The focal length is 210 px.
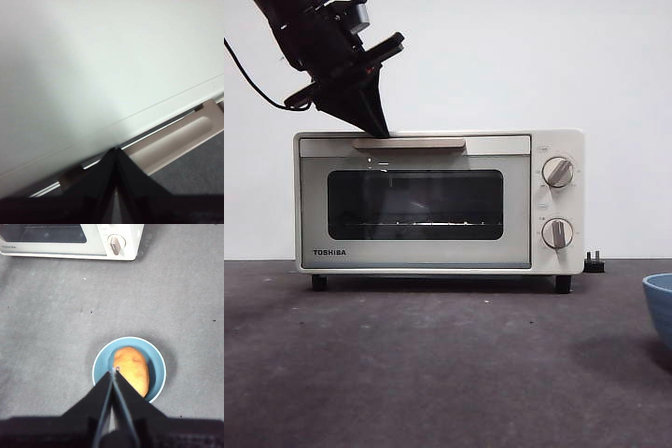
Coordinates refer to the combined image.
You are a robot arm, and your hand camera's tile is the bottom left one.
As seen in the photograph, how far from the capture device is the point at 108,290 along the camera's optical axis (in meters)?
0.475

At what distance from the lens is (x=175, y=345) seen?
397 mm

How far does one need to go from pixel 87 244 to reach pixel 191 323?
27.1 cm

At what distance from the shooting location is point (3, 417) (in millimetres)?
414

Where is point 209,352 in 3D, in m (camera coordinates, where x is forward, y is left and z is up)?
(0.379, -0.175, -0.030)

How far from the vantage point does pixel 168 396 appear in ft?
1.204

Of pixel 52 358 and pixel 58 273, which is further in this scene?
pixel 58 273

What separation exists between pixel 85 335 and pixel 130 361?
0.140 m

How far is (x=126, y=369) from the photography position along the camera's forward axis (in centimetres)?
33.5

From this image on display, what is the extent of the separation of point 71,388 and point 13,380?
131mm

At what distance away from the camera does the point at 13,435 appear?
53mm

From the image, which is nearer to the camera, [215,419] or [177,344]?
[215,419]

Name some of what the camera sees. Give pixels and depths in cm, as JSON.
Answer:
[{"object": "potato", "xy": [131, 370], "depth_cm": 33.3}, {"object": "blue bowl", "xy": [157, 364], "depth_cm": 35.0}]

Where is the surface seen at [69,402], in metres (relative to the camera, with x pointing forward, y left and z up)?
(0.399, 0.080, -0.125)

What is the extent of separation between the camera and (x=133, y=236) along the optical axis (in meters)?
0.412

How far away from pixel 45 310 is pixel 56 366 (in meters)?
0.141

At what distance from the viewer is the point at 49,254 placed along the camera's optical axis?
1.707 feet

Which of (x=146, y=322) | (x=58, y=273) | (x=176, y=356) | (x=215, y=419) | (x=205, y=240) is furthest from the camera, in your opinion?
(x=58, y=273)
